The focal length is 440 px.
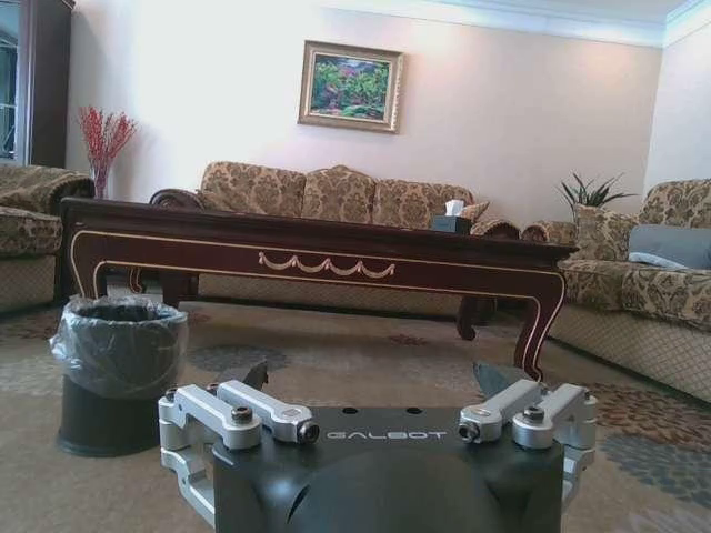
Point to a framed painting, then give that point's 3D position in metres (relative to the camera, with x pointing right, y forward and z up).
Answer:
(350, 87), at (0.002, 3.484, 1.462)

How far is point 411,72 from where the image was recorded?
351.5 cm

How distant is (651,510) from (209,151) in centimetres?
344.5

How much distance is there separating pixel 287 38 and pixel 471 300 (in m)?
2.585

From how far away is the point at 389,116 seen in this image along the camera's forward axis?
3.520 meters

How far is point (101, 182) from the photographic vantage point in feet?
10.586

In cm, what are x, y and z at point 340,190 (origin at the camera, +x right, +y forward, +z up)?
(-7.3, 324.8, 58.6)

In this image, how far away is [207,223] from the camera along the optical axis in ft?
4.609

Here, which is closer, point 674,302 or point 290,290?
point 674,302

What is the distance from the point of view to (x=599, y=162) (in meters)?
3.652

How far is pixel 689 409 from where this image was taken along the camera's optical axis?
141.5cm

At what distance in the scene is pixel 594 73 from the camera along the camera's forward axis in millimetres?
3613

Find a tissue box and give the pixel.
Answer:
(452, 220)

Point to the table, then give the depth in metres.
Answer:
[333, 261], 1.453 metres

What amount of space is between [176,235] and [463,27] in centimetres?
318.5

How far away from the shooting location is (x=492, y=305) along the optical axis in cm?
259.7

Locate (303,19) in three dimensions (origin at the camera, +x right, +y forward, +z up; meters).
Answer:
(-0.369, 3.437, 1.987)

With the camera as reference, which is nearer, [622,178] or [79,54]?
[79,54]

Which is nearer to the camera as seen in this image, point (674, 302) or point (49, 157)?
point (674, 302)

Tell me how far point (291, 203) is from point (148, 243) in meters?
1.864
